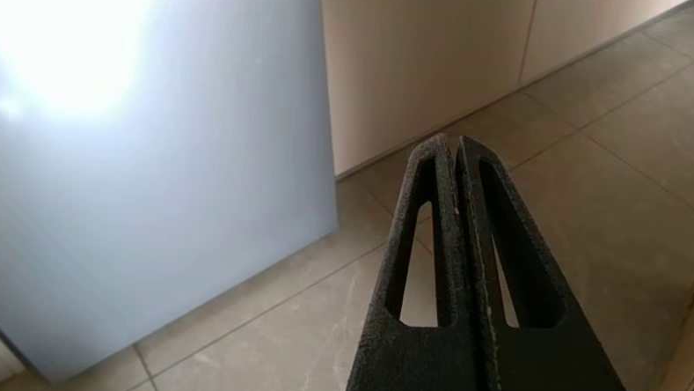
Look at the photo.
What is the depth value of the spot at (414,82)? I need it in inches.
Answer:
Approximately 49.2 in
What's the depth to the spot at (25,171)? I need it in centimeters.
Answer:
Approximately 79.5 cm
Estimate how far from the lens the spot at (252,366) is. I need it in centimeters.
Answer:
Approximately 110.0 cm
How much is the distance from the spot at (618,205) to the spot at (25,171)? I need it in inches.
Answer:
Approximately 46.1 in
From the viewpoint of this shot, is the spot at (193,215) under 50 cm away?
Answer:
No
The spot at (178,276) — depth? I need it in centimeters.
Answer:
Approximately 107.9 cm
